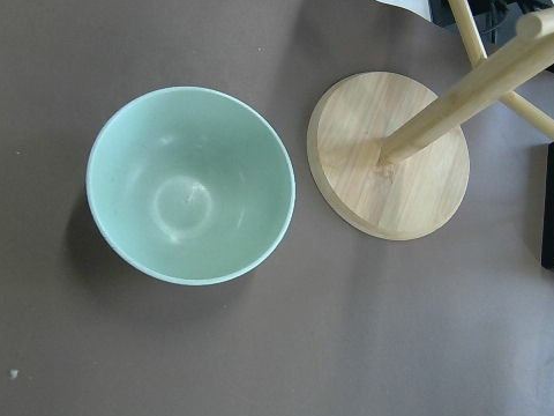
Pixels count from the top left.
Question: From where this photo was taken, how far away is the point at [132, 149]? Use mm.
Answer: roughly 360 millimeters

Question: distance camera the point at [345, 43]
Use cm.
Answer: roughly 47.7 centimeters

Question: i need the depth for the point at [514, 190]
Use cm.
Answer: roughly 49.0 centimeters

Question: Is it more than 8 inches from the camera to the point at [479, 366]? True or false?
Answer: true

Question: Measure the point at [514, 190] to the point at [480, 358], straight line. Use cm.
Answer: roughly 15.8 centimeters

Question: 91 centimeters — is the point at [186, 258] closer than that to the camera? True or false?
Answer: true

